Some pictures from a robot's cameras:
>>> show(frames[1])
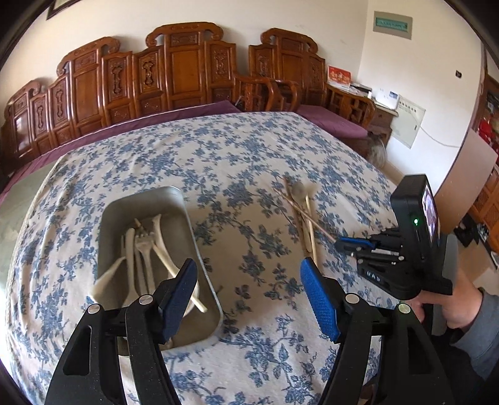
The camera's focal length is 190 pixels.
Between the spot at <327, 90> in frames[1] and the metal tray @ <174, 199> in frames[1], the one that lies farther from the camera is the spot at <327, 90> in frames[1].
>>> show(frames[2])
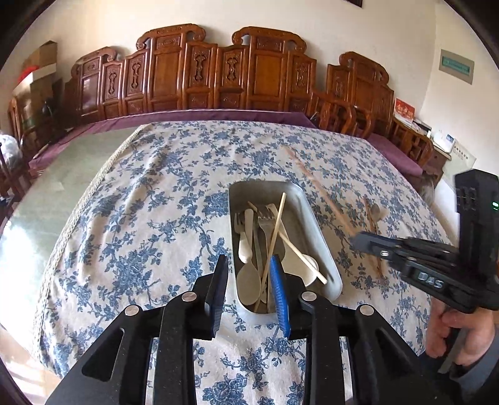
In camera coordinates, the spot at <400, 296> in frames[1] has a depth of 13.0 centimetres.
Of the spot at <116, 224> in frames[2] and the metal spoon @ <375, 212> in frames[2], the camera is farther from the metal spoon @ <375, 212> in frames[2].
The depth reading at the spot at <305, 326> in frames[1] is 18.0 centimetres.
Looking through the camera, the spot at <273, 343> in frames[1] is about 16.5 centimetres away.
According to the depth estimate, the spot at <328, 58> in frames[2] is 107.8 centimetres from the camera.
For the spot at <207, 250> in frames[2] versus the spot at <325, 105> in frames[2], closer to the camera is the spot at <207, 250> in frames[2].
